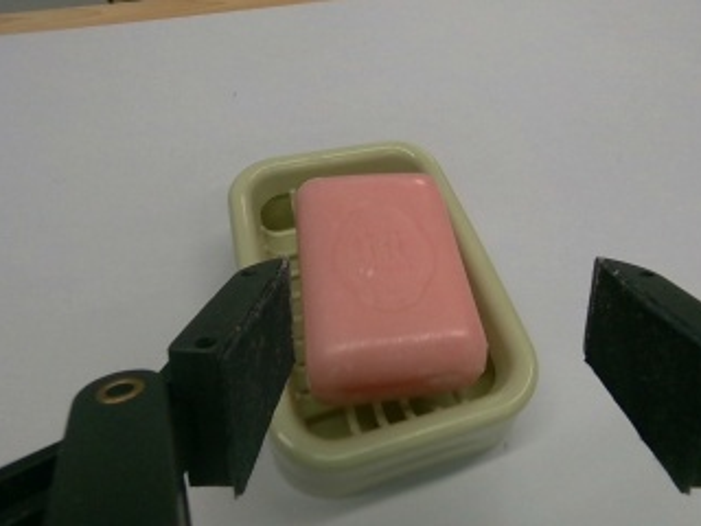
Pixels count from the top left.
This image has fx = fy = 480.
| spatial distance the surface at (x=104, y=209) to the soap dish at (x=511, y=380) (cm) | 18.5 |
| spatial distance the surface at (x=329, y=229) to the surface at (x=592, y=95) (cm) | 21.4 |
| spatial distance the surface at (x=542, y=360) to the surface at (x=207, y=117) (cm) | 20.3 |
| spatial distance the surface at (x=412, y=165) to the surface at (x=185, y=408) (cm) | 14.9 |
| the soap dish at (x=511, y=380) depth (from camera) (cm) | 14.1 |
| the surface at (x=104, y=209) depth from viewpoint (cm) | 21.8 |
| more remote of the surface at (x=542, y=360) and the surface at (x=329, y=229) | surface at (x=542, y=360) |
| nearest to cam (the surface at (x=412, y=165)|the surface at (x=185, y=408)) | surface at (x=185, y=408) |
